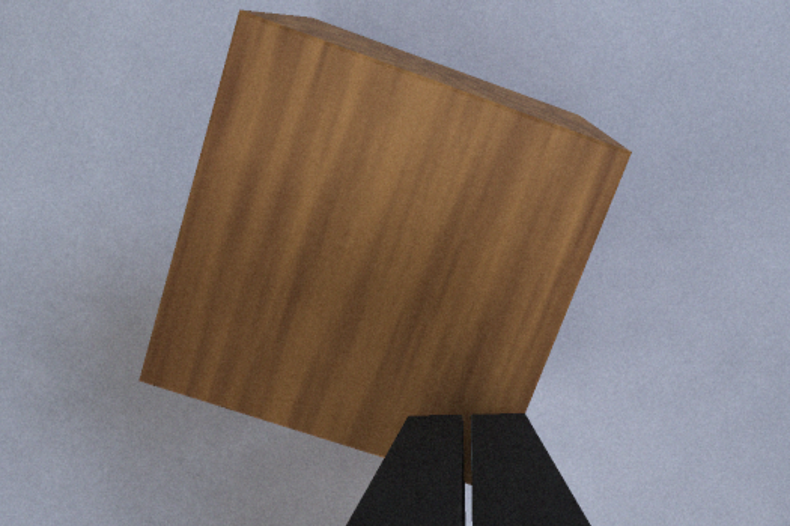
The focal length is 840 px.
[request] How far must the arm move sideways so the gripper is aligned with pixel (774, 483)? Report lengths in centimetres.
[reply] right 6.0 centimetres
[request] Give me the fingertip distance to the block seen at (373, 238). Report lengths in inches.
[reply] 1.2 inches
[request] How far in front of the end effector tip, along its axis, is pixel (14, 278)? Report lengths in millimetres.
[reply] 51 millimetres
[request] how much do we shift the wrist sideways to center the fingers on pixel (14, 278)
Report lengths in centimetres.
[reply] left 8.1 centimetres
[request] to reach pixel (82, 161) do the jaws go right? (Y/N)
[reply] N
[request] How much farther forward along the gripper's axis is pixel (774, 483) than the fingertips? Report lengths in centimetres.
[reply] 5.0 centimetres
